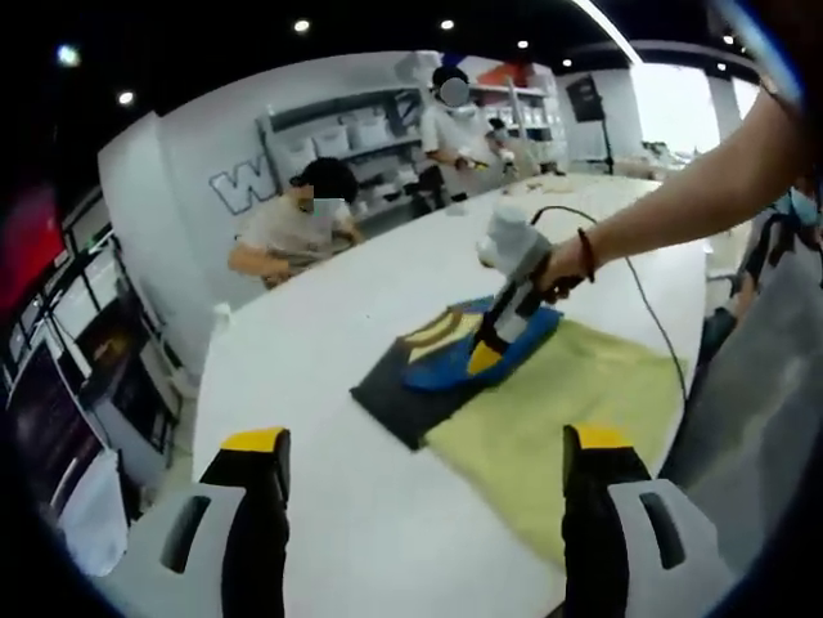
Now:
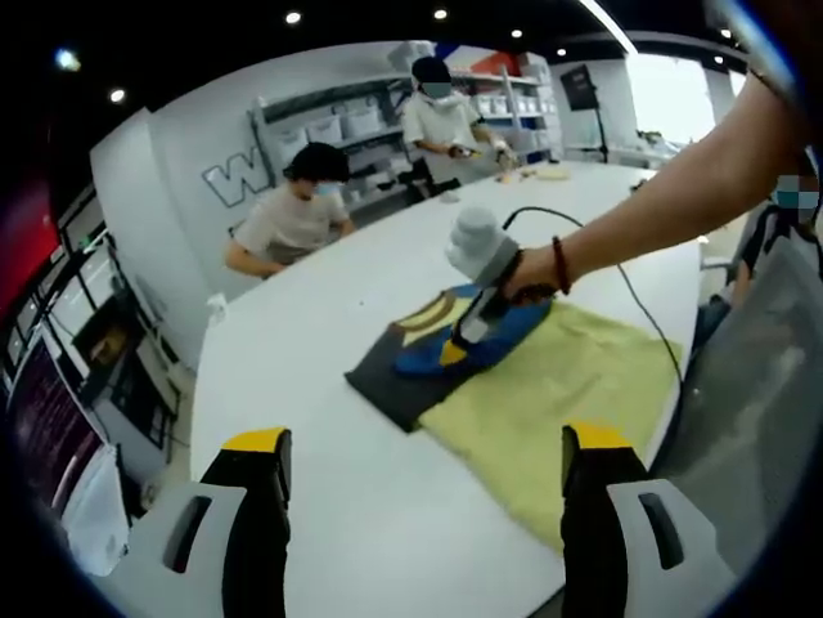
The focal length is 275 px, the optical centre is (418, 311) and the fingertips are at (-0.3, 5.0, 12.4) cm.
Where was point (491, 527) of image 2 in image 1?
[494, 544]
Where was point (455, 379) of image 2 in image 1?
[462, 395]
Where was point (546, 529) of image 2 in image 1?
[548, 545]
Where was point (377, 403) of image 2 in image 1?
[383, 420]
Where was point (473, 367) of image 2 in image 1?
[482, 383]
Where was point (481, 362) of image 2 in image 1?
[488, 378]
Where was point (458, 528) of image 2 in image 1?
[461, 545]
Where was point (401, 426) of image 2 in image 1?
[407, 444]
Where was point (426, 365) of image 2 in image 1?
[432, 380]
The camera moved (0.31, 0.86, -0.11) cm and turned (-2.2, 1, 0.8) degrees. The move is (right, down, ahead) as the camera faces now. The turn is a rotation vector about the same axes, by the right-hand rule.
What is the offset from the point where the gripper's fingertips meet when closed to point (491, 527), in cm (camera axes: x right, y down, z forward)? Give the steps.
In image 1: (494, 544)
Lens distortion: too large to triangulate
Depth ~ 19.5 cm
Right of the camera ~ 7.0 cm
Down from the camera ~ 20.6 cm
From the fingertips = (right, down, depth) - fingertips = (7.0, 20.6, 19.5) - (-0.3, 5.0, 12.4) = (7.3, 15.6, 7.1) cm
Between the fingers? no
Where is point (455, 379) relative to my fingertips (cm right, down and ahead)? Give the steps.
In image 1: (462, 395)
Lens distortion: small
Corrected for the turn = (462, 395) rotated by (2.2, -1, -0.8) degrees = (458, 383)
Shift in y = 383 - 379 = 4 px, too small to triangulate
Depth ~ 35.9 cm
Right of the camera ~ 5.1 cm
Down from the camera ~ 9.1 cm
From the fingertips = (right, down, depth) - fingertips = (5.1, 9.1, 35.9) - (-0.3, 5.0, 12.4) = (5.4, 4.1, 23.5) cm
Between the fingers? no
